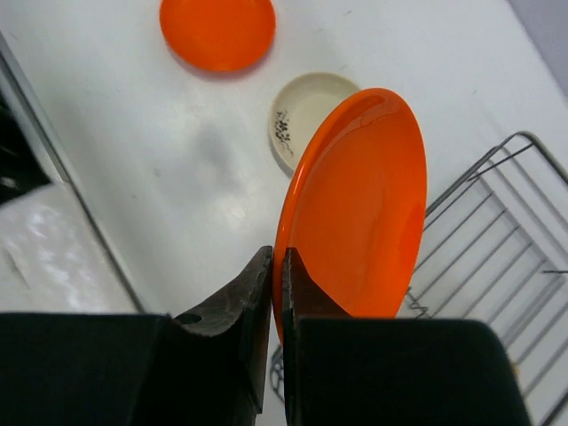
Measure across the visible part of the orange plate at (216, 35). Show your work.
True span ≈ 14.3 cm
Edges: (164, 35), (273, 35)
Span in pixels = 273 - 164 = 109 px
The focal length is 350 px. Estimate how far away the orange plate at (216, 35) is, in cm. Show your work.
Depth = focal length × true span / span in pixels = 350 × 14.3 / 109 = 45.9 cm
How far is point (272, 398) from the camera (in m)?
0.065
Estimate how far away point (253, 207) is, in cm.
44.9
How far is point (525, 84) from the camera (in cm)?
55.7
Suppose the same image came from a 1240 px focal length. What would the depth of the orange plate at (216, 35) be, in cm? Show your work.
Depth = focal length × true span / span in pixels = 1240 × 14.3 / 109 = 162.7 cm
